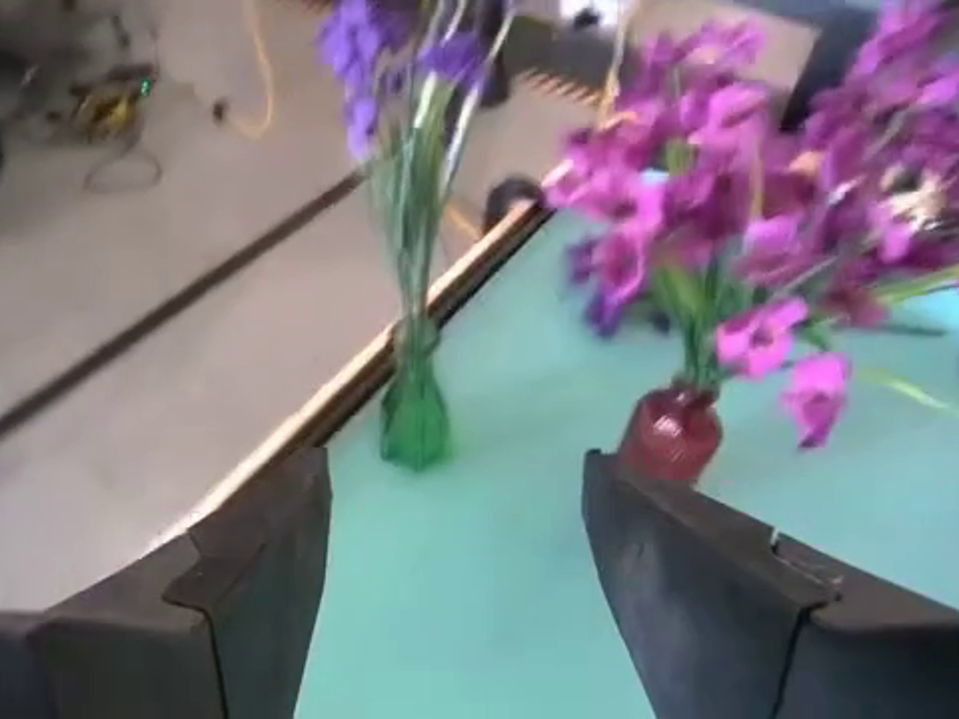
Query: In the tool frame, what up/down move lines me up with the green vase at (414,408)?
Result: Down 14 centimetres.
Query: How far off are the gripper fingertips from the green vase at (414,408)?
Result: 37 centimetres.
